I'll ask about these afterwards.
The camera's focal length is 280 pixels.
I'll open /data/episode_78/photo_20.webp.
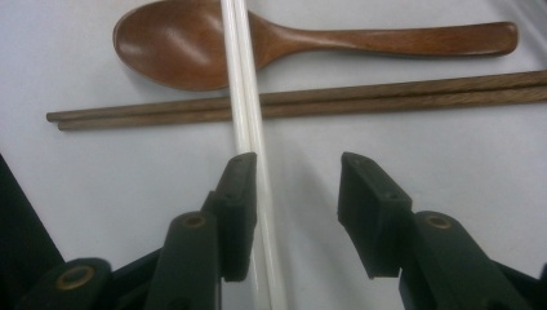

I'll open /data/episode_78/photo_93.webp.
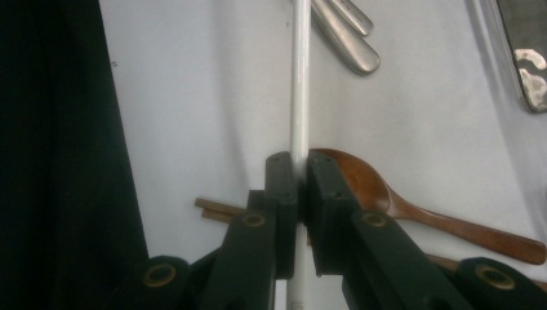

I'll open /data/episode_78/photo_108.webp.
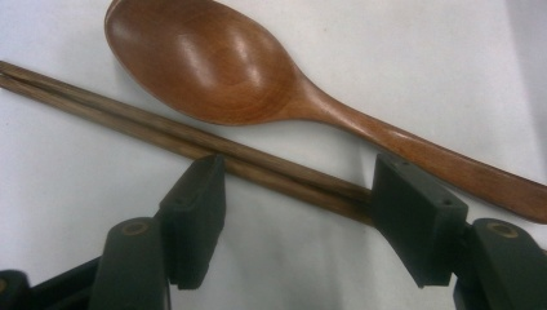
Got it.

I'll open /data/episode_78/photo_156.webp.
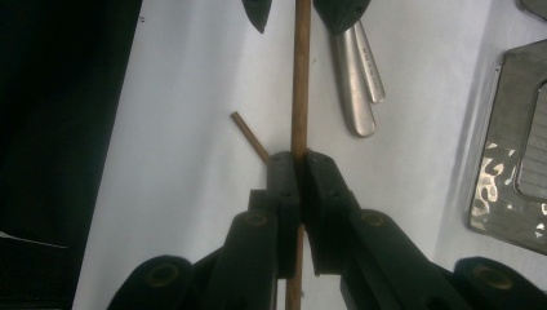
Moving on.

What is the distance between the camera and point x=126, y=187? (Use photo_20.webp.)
Around 0.132 m
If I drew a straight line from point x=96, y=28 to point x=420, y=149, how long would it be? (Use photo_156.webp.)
Around 0.234 m
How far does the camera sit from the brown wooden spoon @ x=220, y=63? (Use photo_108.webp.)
Around 0.093 m
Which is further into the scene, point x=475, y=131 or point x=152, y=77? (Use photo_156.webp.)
Point x=475, y=131
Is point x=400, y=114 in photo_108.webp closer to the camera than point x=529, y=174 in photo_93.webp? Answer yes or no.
Yes
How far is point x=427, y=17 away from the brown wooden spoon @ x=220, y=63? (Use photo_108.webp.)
Around 0.093 m
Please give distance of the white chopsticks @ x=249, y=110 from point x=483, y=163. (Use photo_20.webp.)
Around 0.115 m
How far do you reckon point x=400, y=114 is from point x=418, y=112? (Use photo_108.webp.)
Around 0.008 m
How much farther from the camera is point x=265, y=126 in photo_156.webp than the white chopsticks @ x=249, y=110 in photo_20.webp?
0.049 m
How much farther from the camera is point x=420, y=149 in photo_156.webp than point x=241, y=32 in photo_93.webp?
0.042 m
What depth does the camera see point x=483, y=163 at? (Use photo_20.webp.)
Around 0.135 m
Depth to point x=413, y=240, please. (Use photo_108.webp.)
Around 0.071 m
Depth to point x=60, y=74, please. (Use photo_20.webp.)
Around 0.135 m
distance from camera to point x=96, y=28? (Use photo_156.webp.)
Around 0.171 m
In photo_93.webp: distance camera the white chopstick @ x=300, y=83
Around 0.084 m
